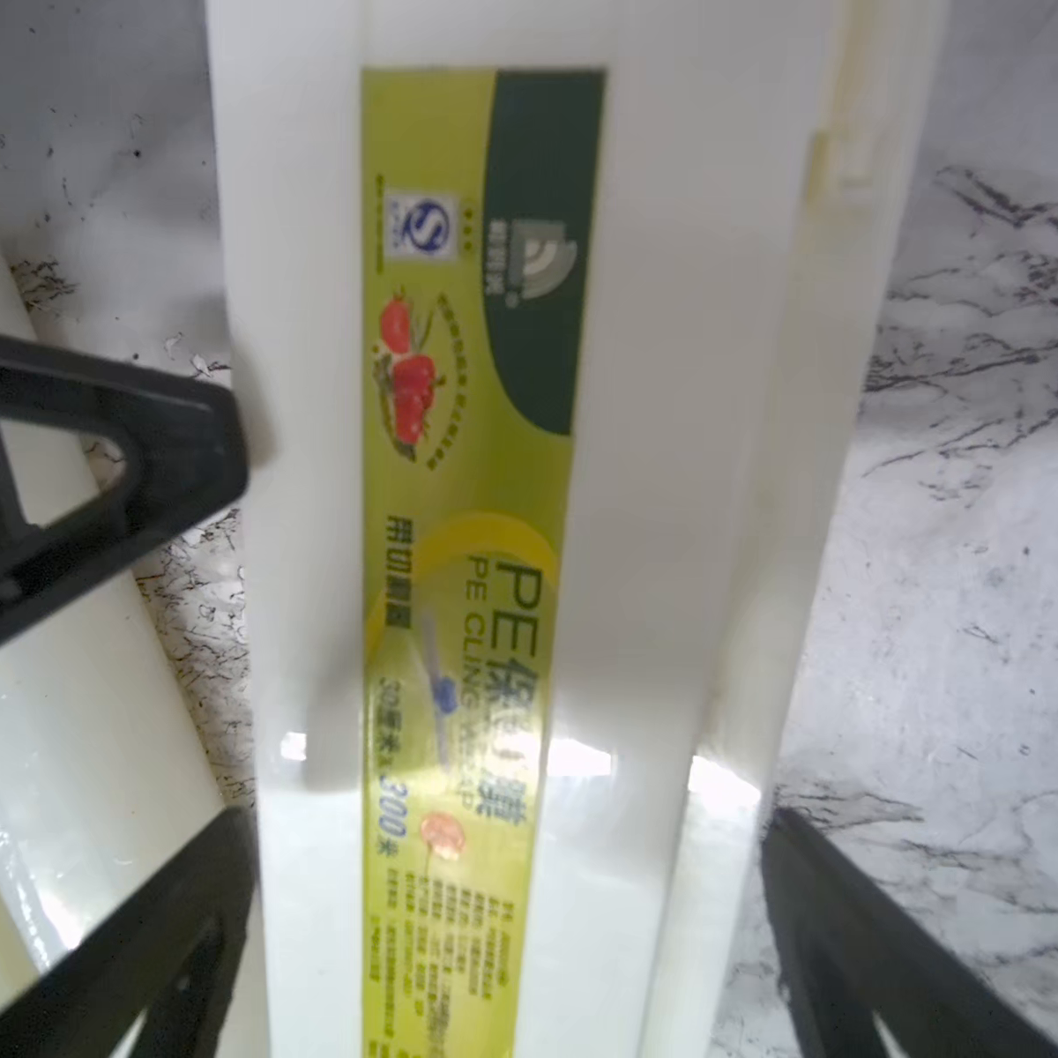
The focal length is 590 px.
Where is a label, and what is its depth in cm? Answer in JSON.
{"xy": [477, 141], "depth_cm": 7.5}
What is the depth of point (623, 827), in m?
0.101
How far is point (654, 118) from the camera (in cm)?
7.2
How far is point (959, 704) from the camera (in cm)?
15.7
